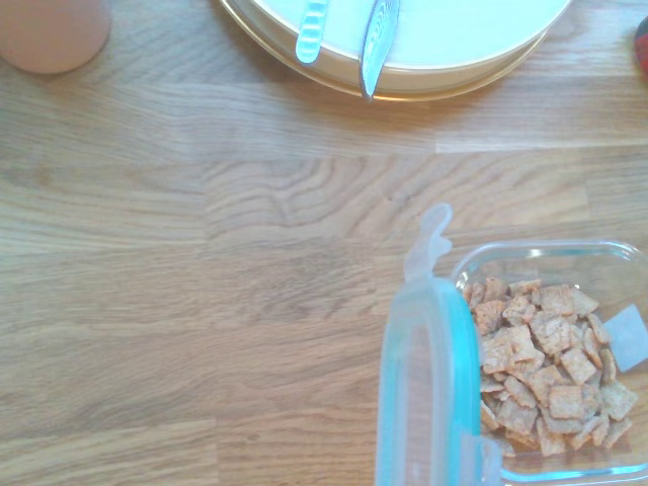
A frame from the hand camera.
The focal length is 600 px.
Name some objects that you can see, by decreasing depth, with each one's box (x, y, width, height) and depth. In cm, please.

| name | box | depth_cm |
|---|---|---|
| cereal square | [540, 285, 34, 31] | 37.7 |
| cereal square | [571, 288, 28, 29] | 37.7 |
| cereal square | [483, 277, 25, 26] | 36.9 |
| white plate | [252, 0, 318, 70] | 36.1 |
| cereal square | [600, 381, 38, 40] | 36.1 |
| cereal square | [474, 301, 32, 35] | 36.1 |
| cereal square | [530, 312, 41, 43] | 36.0 |
| cereal square | [561, 348, 35, 37] | 35.9 |
| cereal square | [602, 418, 30, 31] | 35.8 |
| cereal square | [528, 364, 39, 43] | 35.1 |
| silver knife | [360, 0, 40, 99] | 35.0 |
| cereal square | [537, 417, 29, 40] | 34.9 |
| cereal square | [504, 376, 33, 32] | 34.9 |
| cereal square | [497, 398, 41, 37] | 34.8 |
| cereal square | [549, 386, 35, 33] | 34.7 |
| silver knife | [296, 0, 32, 64] | 34.3 |

